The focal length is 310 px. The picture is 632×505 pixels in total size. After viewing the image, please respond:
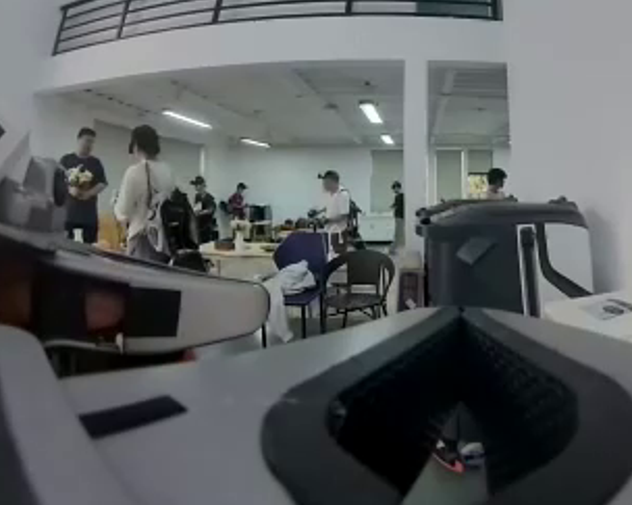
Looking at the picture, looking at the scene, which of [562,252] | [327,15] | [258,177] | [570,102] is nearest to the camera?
[562,252]

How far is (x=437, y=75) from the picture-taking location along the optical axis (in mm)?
2747

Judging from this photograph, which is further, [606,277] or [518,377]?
[606,277]

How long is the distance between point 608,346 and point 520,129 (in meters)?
2.54

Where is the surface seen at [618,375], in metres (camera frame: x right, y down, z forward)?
(0.063, 0.035, 0.052)

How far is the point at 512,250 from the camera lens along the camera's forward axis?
974 millimetres

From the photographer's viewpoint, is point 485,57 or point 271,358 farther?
point 485,57

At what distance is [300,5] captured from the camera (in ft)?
9.07

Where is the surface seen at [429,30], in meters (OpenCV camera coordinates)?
(0.871, -1.975, 2.251)

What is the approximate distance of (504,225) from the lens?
0.97m

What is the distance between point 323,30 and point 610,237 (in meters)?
2.86

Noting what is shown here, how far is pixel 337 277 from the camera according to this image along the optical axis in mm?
2689

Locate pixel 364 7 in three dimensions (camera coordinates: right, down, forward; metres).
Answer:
(0.286, -2.375, 2.558)

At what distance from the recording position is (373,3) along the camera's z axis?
251.5cm

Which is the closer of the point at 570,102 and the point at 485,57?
the point at 570,102

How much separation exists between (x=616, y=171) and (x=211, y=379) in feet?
4.51

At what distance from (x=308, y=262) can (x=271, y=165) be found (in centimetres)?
387.6

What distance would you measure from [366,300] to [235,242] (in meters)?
2.31

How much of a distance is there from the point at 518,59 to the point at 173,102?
495.1 centimetres

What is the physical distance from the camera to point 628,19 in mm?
516

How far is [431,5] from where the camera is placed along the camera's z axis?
2349 mm

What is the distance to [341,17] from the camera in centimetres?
247.2

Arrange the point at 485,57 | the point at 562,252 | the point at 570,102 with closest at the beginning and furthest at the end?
1. the point at 562,252
2. the point at 570,102
3. the point at 485,57
